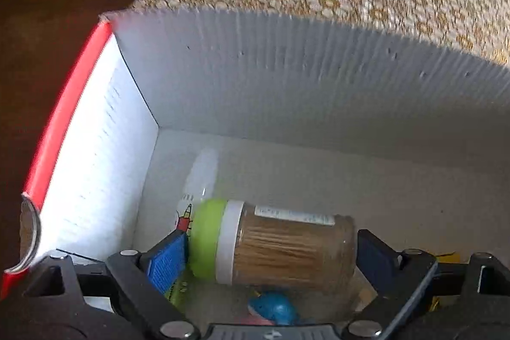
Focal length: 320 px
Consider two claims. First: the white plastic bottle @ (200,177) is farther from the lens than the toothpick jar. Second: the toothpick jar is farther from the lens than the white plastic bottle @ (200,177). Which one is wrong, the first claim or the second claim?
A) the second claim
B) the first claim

A)

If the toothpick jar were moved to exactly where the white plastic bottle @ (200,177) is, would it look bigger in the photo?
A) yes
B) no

B)

